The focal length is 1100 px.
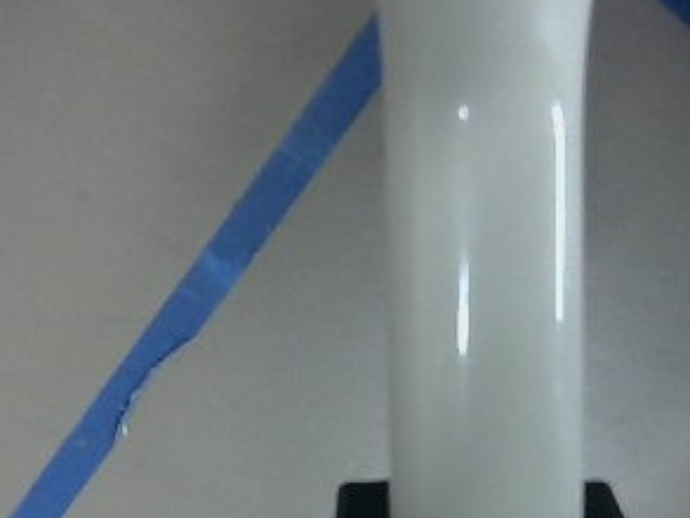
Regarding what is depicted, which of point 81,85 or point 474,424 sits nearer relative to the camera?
point 474,424

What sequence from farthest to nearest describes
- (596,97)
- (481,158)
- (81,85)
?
(596,97)
(81,85)
(481,158)

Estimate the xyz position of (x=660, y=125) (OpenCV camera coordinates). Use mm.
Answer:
(69, -29, 241)

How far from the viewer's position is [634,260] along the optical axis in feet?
0.83

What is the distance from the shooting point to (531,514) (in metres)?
0.13

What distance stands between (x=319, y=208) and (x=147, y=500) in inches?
3.11

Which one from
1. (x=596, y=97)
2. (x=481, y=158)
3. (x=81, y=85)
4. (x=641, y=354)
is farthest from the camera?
(x=641, y=354)

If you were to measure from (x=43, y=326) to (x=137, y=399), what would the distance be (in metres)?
0.03

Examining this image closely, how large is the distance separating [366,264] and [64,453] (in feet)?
0.25

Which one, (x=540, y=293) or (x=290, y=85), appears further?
(x=290, y=85)

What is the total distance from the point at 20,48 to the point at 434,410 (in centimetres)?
11.8

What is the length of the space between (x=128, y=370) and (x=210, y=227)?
0.121ft

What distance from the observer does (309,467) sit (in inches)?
10.12

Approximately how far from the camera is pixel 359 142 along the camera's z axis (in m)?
0.23

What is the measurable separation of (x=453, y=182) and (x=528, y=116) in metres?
0.01

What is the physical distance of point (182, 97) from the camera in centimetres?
21.6

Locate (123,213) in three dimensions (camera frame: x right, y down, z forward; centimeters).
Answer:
(-4.4, -0.9, 22.3)

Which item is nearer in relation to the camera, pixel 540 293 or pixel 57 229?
pixel 540 293

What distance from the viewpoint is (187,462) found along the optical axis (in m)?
0.25

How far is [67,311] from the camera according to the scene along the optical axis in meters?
0.23

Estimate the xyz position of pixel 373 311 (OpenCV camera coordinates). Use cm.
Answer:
(0.6, 1.2, 24.4)

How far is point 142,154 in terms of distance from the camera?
21.9 centimetres

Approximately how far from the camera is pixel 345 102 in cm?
22.4
